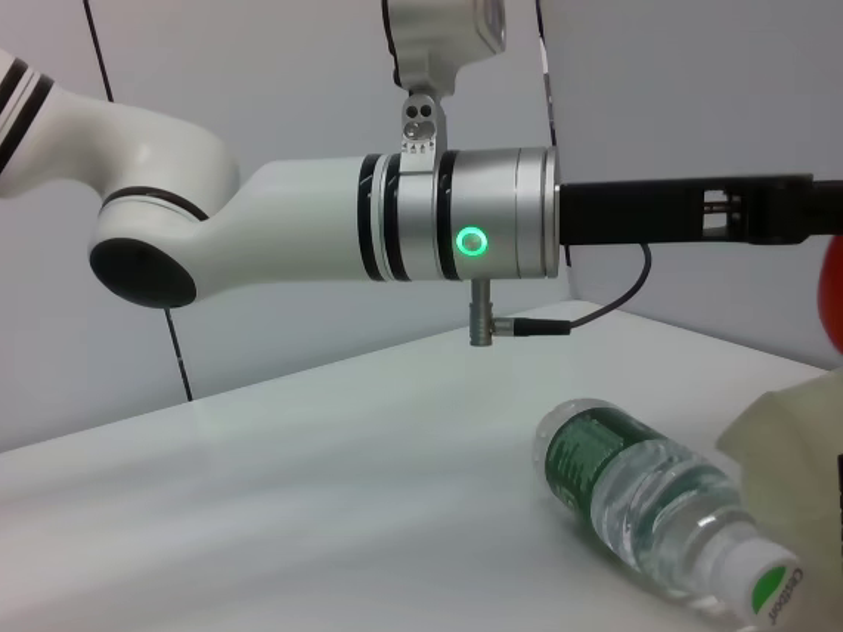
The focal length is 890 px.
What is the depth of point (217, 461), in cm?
67.6
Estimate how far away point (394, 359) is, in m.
0.847
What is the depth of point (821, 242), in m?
0.613
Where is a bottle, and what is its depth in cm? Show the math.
Location: (657, 502)
Edges: (633, 568), (705, 460)
Size in pixels = √((705 - 633)² + (568 - 460)²) = 130 px
Physical size ≈ 5.9 cm
Depth = focal length × physical size / size in pixels = 890 × 5.9 / 130 = 40.4 cm
